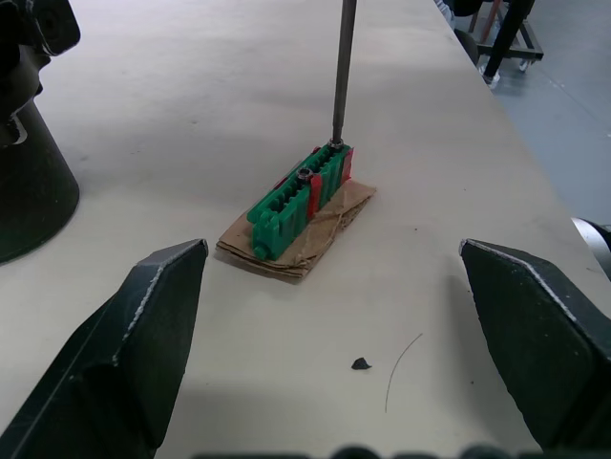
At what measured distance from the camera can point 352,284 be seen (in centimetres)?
10.5

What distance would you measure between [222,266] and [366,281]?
0.041 metres

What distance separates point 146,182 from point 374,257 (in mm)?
83

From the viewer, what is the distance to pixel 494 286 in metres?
0.086

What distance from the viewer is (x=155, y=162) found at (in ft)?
0.458

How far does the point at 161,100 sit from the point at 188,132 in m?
0.032

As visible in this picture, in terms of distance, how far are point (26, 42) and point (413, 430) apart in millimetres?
121

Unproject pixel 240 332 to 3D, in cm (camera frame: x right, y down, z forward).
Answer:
(-1.6, 2.6, 9.5)

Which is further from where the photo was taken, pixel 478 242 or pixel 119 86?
pixel 119 86

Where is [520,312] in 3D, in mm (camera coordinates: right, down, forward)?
(43, 17, 74)

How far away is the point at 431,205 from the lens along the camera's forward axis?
4.96 inches

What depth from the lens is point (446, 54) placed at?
0.710 ft

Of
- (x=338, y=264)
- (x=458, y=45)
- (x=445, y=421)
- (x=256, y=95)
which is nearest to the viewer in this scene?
(x=445, y=421)

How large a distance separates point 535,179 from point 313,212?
0.282 ft

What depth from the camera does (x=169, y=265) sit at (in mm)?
77

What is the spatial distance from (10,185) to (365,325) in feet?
0.334

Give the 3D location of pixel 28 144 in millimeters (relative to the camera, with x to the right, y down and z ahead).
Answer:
(-76, -23, 101)

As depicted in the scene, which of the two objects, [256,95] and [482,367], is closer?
[482,367]

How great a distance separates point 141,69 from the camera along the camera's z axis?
0.637ft

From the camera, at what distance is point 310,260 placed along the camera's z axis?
11.0 centimetres

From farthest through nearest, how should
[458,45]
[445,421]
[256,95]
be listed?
[458,45]
[256,95]
[445,421]

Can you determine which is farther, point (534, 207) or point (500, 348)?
point (534, 207)

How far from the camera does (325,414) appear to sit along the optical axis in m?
0.081
